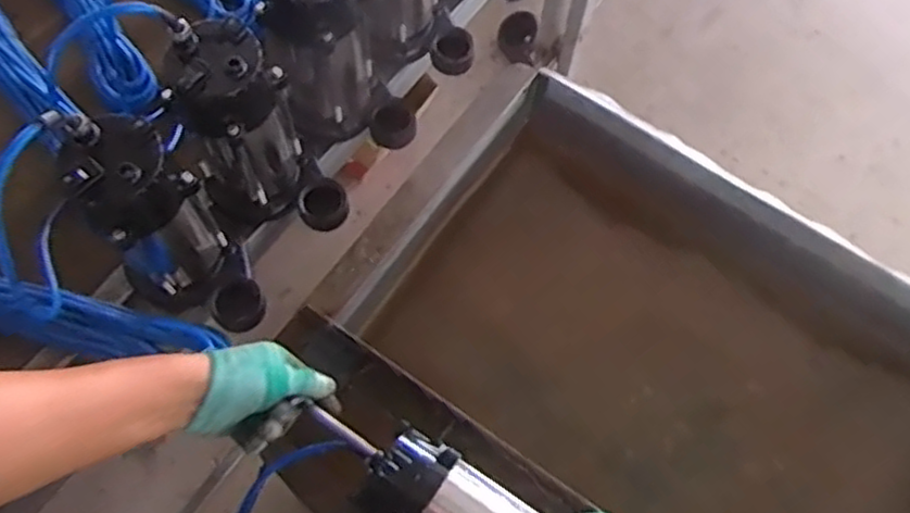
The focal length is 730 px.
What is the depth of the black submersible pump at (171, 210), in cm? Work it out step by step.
Edge pixels: (83, 115), (231, 331)
Real span ≈ 24.9 cm
Span in pixels = √((231 − 83)² + (331 − 115)²) = 262 px
Depth = focal length × real span ÷ span in pixels = 730 × 24.9 ÷ 262 = 69.4 cm
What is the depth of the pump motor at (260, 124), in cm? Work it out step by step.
Edge pixels: (208, 20), (318, 231)
Real span ≈ 24.2 cm
Span in pixels = √((318 − 208)² + (231 − 20)²) = 238 px
Depth = focal length × real span ÷ span in pixels = 730 × 24.2 ÷ 238 = 74.2 cm
